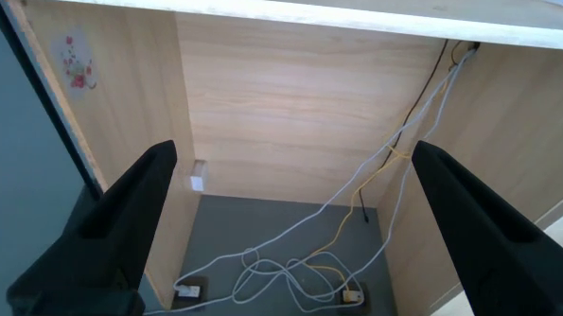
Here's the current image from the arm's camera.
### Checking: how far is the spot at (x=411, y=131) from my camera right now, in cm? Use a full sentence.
The camera sees the spot at (x=411, y=131) at a depth of 101.8 cm.

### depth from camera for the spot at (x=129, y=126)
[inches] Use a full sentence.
The z-distance from the camera to the spot at (x=129, y=126) is 23.8 in.

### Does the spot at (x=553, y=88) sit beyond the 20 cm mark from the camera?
Yes

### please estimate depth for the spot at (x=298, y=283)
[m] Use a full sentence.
In camera coordinates, the spot at (x=298, y=283) has a depth of 1.086 m.

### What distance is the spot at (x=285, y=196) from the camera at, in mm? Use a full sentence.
Relative to the camera, the spot at (x=285, y=196) sits at a depth of 1267 mm.

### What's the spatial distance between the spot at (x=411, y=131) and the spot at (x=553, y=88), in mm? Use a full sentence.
The Euclidean distance from the spot at (x=411, y=131) to the spot at (x=553, y=88) measures 442 mm.

